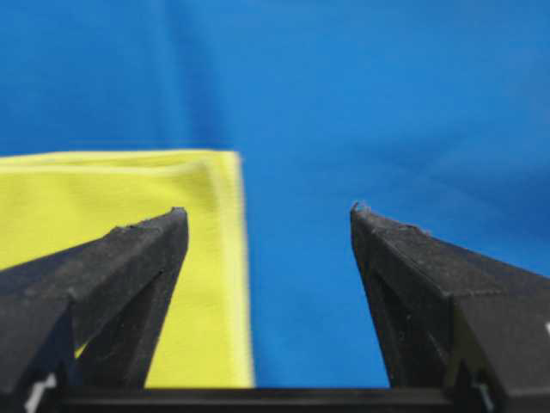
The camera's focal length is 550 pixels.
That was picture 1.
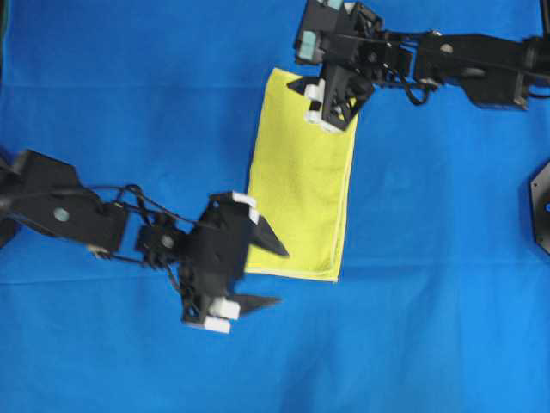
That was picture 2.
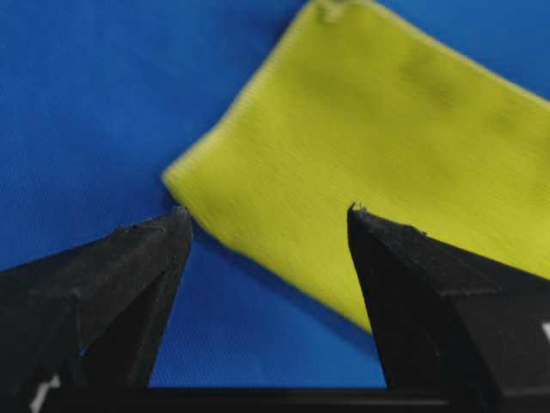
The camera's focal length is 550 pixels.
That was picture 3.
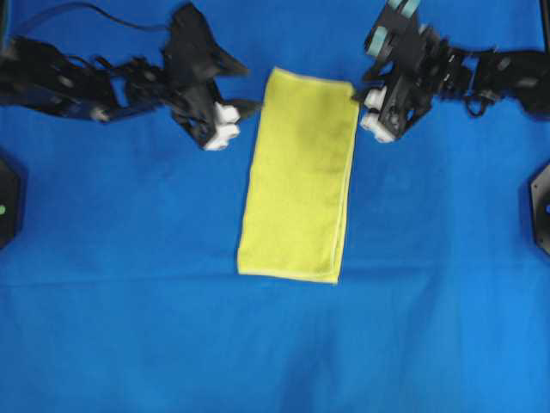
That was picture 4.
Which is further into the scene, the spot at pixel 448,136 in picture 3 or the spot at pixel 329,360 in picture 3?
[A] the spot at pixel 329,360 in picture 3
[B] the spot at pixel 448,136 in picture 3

B

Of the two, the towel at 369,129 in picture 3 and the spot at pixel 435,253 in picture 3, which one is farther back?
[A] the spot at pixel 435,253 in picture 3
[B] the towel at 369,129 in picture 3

B

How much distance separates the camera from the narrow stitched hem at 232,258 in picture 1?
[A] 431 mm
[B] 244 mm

B

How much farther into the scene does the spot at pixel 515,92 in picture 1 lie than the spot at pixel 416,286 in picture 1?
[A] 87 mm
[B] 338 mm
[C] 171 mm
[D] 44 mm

C

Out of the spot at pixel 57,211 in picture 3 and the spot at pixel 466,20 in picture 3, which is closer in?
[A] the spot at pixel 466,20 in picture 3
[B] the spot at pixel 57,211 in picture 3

B

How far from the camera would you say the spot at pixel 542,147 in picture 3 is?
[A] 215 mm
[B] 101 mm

A

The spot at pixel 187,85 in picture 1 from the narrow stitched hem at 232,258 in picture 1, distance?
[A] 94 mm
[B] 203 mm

A

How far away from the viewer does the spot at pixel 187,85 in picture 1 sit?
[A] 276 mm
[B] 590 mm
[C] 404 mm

A

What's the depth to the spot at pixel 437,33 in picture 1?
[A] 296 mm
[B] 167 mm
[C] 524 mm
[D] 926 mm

A

